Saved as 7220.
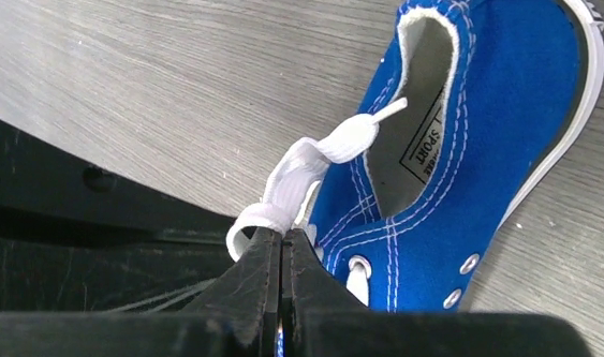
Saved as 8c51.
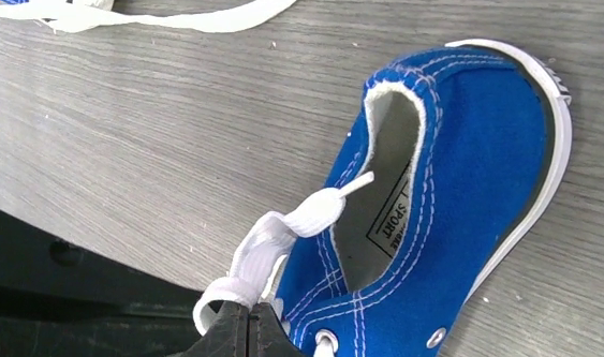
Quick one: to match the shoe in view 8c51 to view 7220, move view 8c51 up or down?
up
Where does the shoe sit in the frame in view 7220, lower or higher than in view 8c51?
higher
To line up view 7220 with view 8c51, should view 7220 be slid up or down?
down
